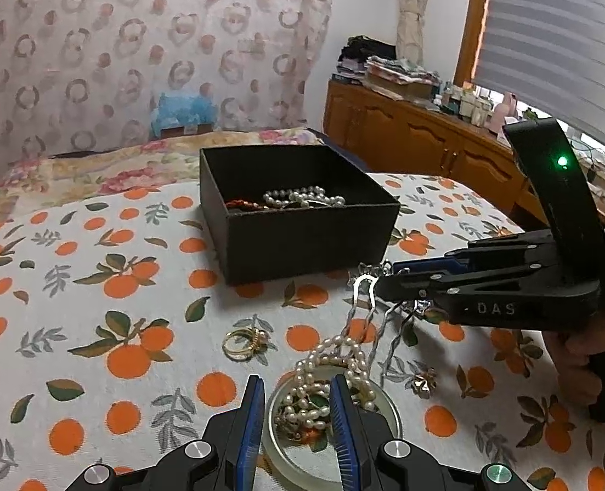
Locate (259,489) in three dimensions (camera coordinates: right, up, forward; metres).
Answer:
(-0.019, -0.107, 0.120)

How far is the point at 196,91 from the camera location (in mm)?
1875

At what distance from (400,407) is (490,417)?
6.2cm

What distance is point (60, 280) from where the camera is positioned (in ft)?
0.685

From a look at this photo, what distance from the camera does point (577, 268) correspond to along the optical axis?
128 mm

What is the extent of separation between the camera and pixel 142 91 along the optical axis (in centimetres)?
171.4

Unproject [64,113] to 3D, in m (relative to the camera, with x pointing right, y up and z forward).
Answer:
(-1.360, 0.846, 1.512)

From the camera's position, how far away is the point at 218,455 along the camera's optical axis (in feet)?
0.222

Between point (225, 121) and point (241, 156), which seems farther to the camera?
point (225, 121)

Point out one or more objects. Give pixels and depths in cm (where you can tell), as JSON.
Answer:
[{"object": "small gold ornament", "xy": [423, 384], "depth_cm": 17.9}, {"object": "wooden dresser", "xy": [419, 143], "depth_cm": 161.8}, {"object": "pale jade bangle", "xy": [326, 483]}, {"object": "pearl necklace", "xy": [322, 388]}]

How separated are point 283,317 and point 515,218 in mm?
1398

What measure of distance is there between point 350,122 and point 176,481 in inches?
88.83

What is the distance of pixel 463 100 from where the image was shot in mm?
1647

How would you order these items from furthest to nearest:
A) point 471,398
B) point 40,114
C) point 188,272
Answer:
point 40,114
point 188,272
point 471,398

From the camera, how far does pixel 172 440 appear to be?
132 millimetres

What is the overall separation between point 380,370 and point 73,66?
212.9cm

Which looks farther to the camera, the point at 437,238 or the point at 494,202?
the point at 494,202

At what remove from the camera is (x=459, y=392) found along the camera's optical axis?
177 millimetres
